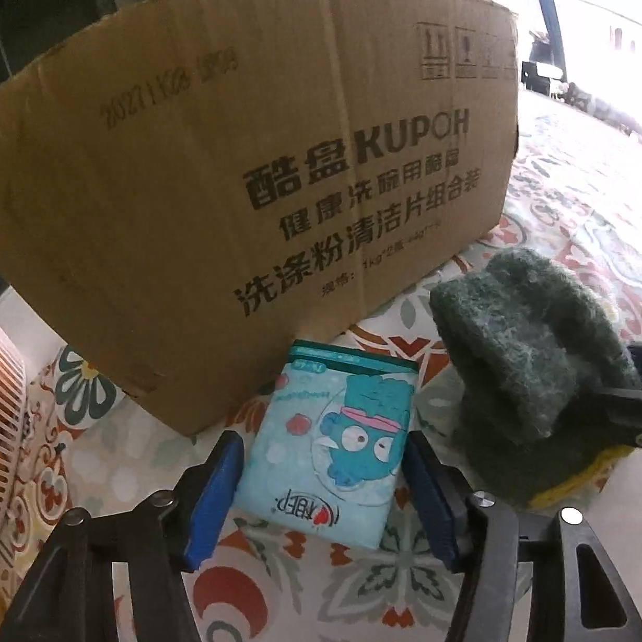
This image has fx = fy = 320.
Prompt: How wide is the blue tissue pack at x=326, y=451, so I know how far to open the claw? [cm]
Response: About 5.0 centimeters.

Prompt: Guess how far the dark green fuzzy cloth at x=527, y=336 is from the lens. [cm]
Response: About 9.3 centimeters.

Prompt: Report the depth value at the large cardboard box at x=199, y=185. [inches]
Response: About 2.6 inches.

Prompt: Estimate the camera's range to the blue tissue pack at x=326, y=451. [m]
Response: About 0.103 meters.

